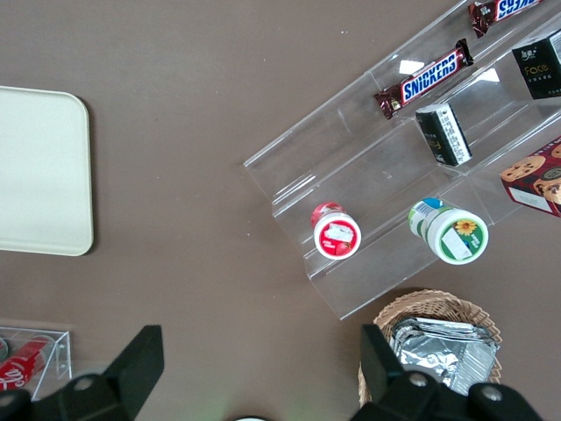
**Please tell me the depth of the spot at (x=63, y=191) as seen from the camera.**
55.1cm.

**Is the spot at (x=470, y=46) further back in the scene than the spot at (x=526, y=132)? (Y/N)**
Y.

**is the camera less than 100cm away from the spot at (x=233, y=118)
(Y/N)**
Y.

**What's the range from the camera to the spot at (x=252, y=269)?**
58.6cm.

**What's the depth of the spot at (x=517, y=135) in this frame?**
41.2cm.

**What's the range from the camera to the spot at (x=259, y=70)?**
51.1cm.

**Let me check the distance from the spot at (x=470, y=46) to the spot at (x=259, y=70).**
31.7cm.

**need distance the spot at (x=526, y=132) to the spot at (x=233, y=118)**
39.0cm.

